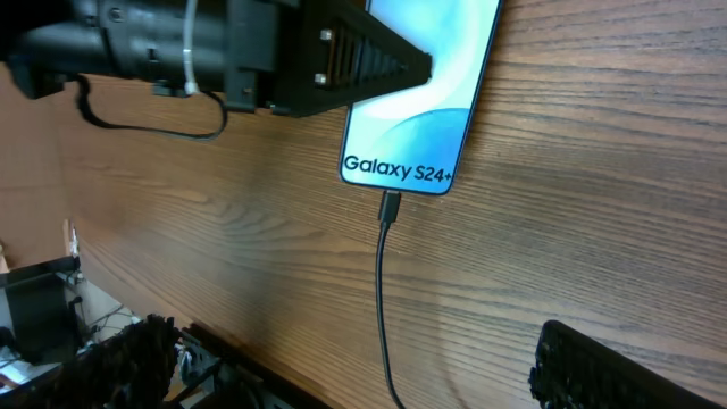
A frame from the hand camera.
> How much more forward travel do the fingers need to be level with the phone (cm)? Roughly is fine.
14 cm
> Must the jaws be moved left so they line up with the phone? True or false?
False
> In the robot's wrist image, does the tool tip move up or down to aim at the phone?
Up
